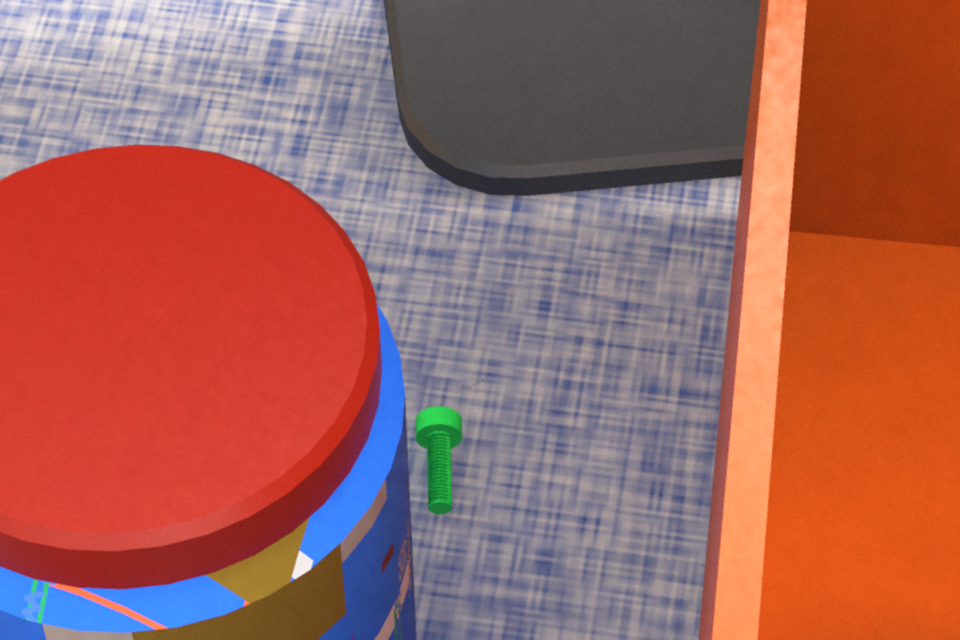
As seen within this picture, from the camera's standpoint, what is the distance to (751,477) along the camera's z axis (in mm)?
353

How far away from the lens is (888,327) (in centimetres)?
57.6

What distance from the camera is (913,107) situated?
1.825 ft

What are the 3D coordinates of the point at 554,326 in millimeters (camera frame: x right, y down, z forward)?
(16, 1, 581)

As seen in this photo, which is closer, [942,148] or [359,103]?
[942,148]

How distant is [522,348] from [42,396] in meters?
0.165

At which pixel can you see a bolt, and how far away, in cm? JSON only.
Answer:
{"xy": [439, 443], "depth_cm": 55.4}

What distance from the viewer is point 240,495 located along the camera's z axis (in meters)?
0.420

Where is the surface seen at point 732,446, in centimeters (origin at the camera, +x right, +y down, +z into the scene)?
(3.3, 1.6, 35.5)

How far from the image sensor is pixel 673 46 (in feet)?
2.020

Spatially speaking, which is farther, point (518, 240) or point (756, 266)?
point (518, 240)

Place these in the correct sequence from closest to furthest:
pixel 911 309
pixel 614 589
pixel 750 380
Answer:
1. pixel 750 380
2. pixel 614 589
3. pixel 911 309

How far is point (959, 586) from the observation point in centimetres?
53.8

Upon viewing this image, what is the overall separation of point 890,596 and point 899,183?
91 mm

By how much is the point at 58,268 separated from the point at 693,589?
158 mm

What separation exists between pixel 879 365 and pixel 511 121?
0.098m

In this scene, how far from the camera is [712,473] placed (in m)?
0.558

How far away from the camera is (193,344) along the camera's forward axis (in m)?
0.438
